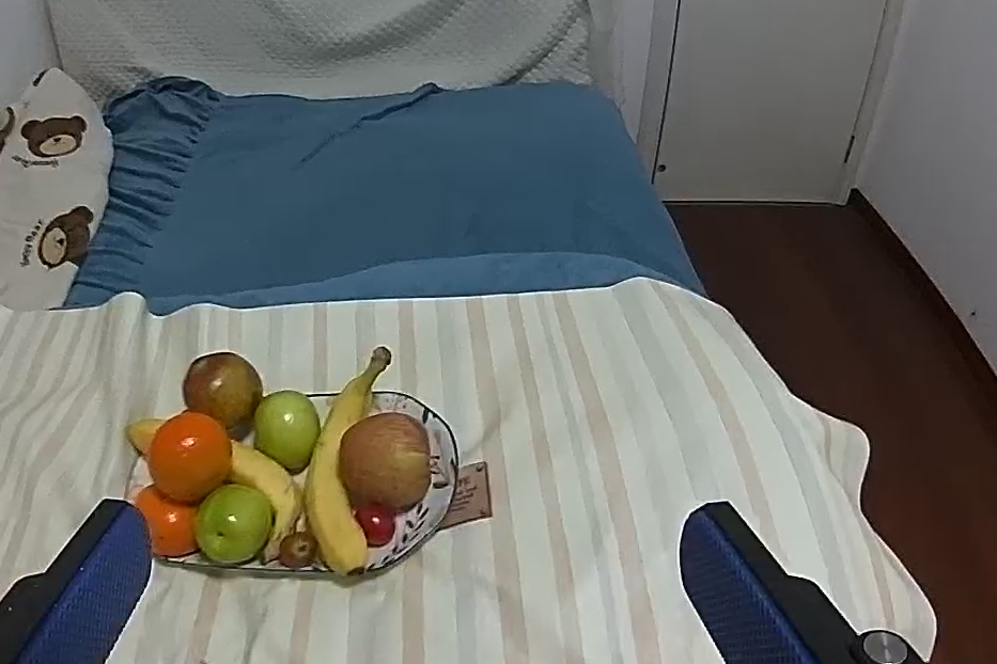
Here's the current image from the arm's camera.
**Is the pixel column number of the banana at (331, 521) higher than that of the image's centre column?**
no

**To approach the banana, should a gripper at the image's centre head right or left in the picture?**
left

